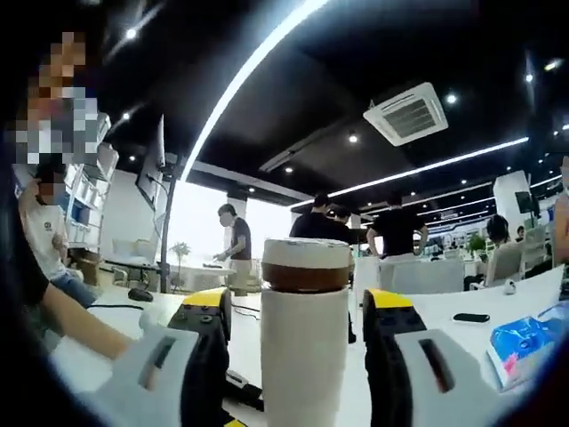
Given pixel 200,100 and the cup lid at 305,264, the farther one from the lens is pixel 200,100.
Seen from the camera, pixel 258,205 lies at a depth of 5.3 m.
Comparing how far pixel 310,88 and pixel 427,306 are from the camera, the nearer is pixel 427,306.
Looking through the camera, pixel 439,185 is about 4.0 m away.
